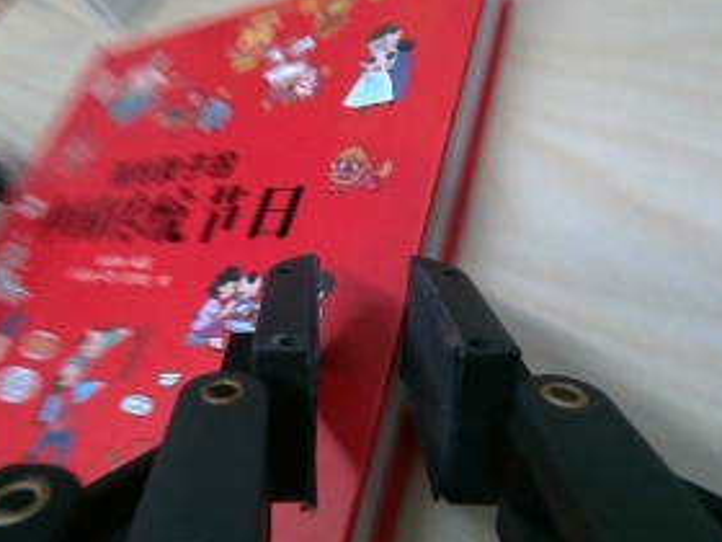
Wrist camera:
Give me the depth of the red book at (186, 223). [cm]
=> 15.7 cm
Not the pixel distance, the real one: how far is the spot at (326, 398) from the red book at (186, 223)? [cm]
=> 8.4 cm
What distance separates the spot at (581, 421) from the camera? [cm]
=> 6.5 cm
If you stretched a string from the spot at (6, 109) straight to the spot at (465, 127), how long would it be? [cm]
=> 23.0 cm
Under 50 cm from the camera, the spot at (65, 89)? (Y/N)
=> Y
From the camera, how far is the spot at (6, 109)? [cm]
=> 25.4 cm
Pick the farther one: the spot at (326, 398) or the spot at (419, 174).
=> the spot at (419, 174)
